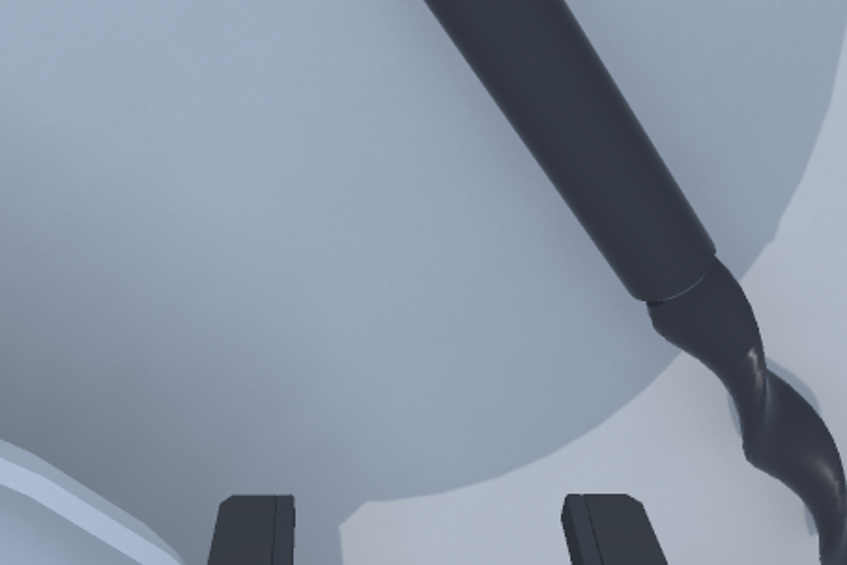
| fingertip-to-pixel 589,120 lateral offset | 2 centimetres to the right |
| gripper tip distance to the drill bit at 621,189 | 4 centimetres |
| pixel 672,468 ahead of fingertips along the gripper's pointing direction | 4 centimetres |
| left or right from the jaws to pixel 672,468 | right |
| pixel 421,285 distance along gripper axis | 4 centimetres |
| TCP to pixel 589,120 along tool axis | 3 centimetres |
